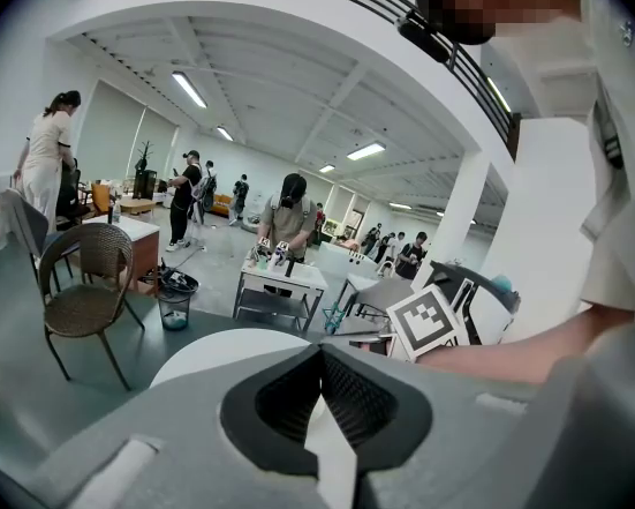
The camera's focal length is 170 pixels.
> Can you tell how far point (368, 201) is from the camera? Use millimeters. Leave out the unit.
4563
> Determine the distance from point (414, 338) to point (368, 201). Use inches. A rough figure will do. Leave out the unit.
191
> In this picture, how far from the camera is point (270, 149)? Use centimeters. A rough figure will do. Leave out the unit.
454
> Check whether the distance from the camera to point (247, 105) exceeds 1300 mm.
Yes
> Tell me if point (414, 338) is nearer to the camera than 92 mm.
No
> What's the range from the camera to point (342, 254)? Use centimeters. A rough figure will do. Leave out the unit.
420
